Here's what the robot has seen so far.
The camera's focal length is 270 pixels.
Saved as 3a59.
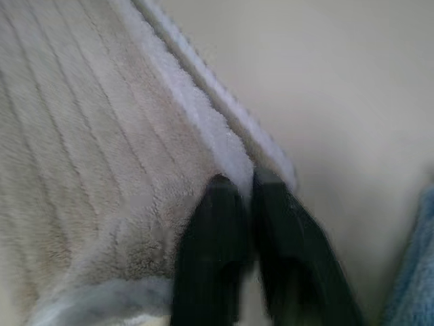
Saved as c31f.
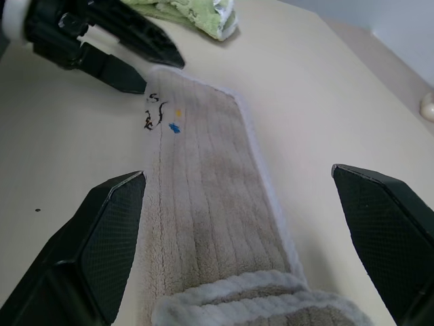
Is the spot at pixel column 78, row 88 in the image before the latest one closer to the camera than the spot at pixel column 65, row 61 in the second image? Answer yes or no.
Yes
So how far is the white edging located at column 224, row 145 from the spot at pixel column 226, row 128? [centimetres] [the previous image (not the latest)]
0.9 centimeters
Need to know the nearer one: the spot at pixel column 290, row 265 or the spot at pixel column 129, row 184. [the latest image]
The spot at pixel column 129, row 184
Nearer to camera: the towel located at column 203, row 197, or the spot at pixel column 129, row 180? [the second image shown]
The spot at pixel column 129, row 180
